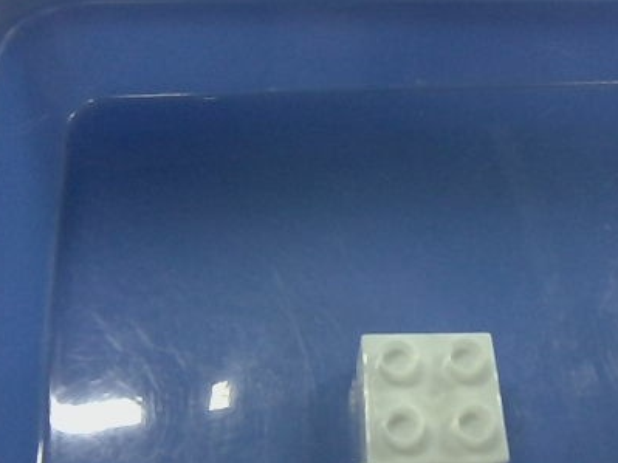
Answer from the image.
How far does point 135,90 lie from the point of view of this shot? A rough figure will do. 9 in
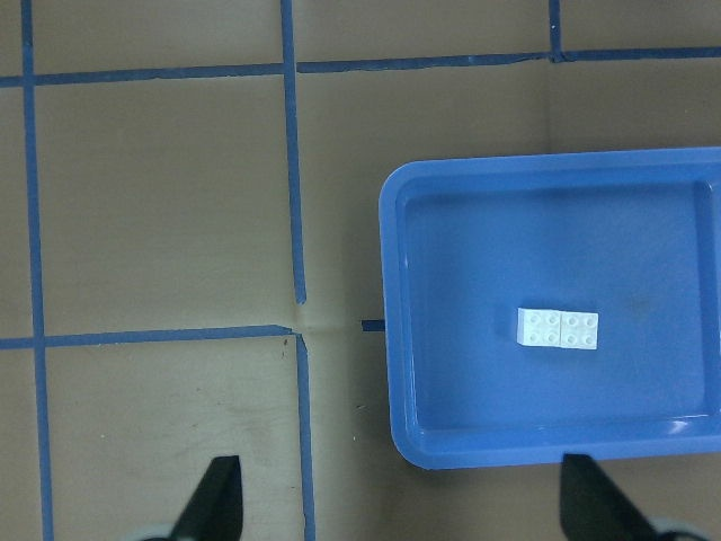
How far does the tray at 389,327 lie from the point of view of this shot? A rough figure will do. 18 in
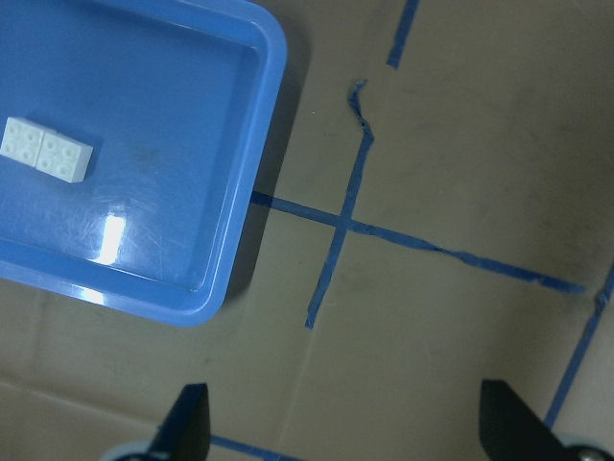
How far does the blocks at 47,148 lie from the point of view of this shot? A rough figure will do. 14 in
